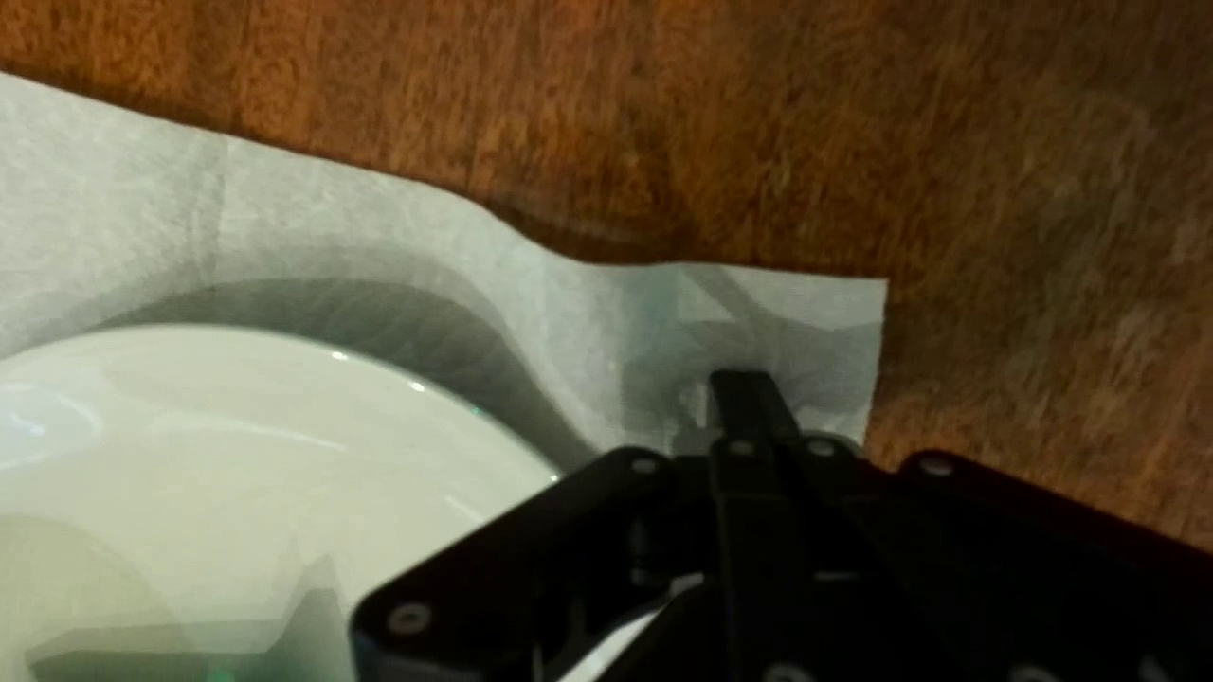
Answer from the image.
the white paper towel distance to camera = 7 inches
